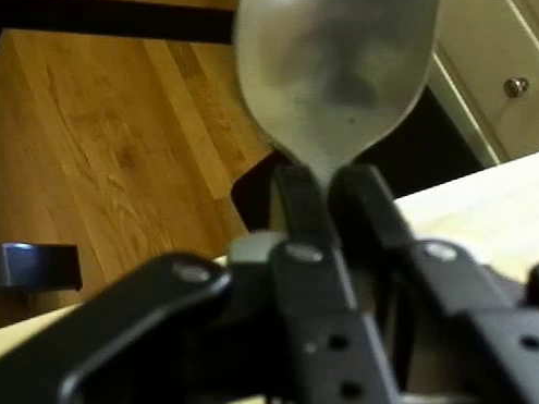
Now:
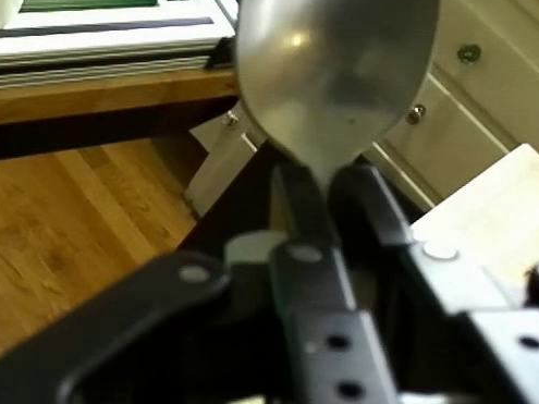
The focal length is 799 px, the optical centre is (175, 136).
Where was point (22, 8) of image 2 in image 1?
out of view
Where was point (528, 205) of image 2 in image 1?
out of view
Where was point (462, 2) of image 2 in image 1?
out of view
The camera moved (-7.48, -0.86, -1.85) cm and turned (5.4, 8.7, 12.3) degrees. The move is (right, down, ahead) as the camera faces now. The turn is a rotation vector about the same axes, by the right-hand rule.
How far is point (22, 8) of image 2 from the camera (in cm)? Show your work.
Match in image 1: out of view, so can't triangulate
Depth by eye: about 57.0 cm
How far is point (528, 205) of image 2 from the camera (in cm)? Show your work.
Match in image 1: out of view, so can't triangulate
Depth by eye: about 70.9 cm
